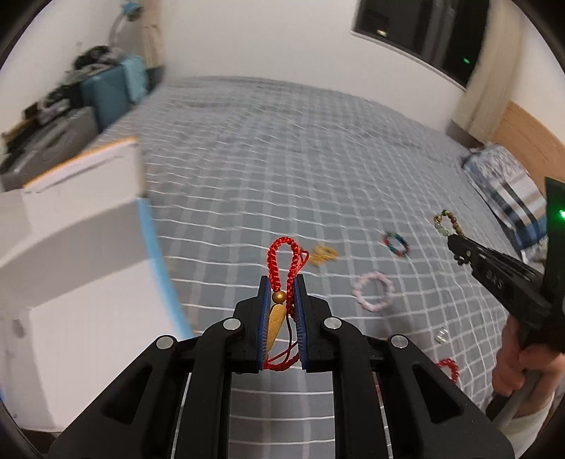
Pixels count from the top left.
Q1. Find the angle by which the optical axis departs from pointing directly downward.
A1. 43°

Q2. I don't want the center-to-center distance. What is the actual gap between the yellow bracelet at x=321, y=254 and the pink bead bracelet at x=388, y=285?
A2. 2.2 in

